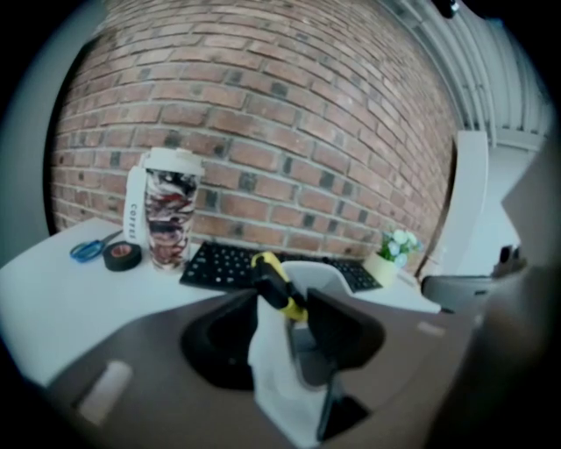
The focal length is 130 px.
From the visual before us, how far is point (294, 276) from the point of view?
0.159 m

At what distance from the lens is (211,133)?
22.5 centimetres

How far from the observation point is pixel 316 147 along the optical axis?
287 millimetres

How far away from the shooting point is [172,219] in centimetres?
14.6

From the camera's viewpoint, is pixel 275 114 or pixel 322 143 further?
pixel 322 143

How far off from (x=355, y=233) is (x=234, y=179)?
39.7 centimetres

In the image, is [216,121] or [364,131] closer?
[216,121]

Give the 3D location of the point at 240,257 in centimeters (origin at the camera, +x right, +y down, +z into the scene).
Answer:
(-7.9, 6.4, 24.8)

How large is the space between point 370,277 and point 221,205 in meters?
0.416

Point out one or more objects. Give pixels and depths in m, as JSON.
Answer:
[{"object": "knife", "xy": [279, 285], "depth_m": 0.075}, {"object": "box", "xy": [326, 274], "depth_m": 0.167}]

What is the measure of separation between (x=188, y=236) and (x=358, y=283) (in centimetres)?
35.4

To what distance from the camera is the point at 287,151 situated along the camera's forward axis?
27.6 cm

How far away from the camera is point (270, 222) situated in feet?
1.050

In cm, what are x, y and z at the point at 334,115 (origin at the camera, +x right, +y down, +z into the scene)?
(13.7, -28.2, 26.8)

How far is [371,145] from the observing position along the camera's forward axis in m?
0.319

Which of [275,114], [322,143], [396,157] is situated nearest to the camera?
[275,114]

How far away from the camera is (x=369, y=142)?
1.034 feet

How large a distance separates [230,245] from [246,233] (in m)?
0.054
